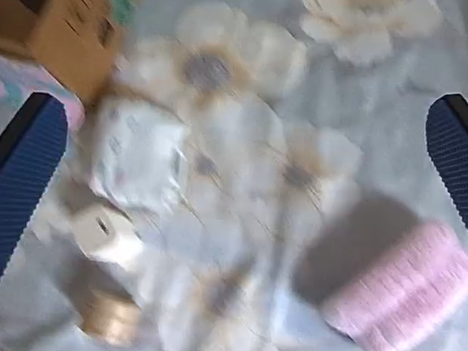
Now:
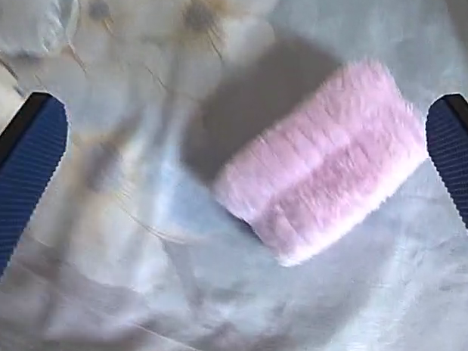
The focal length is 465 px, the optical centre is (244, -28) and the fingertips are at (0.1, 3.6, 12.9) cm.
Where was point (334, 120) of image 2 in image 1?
[414, 268]
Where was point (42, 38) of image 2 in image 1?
[164, 198]
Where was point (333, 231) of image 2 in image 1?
[411, 338]
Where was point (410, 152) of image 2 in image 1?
[465, 283]
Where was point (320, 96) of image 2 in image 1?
[404, 251]
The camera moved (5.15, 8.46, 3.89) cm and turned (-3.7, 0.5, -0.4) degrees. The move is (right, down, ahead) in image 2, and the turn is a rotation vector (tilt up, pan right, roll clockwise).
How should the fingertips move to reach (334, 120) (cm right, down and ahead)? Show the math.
Same point in image 1: (414, 268)
Lens distortion: too large to triangulate
Depth ≈ 15.8 cm
Right of the camera ≈ 3.2 cm
Down from the camera ≈ 5.3 cm
From the fingertips = (right, down, depth) - fingertips = (3.2, 5.3, 15.8) - (0.1, 3.6, 12.9) = (3.1, 1.7, 2.9) cm
Is that point where the fingertips would close? no
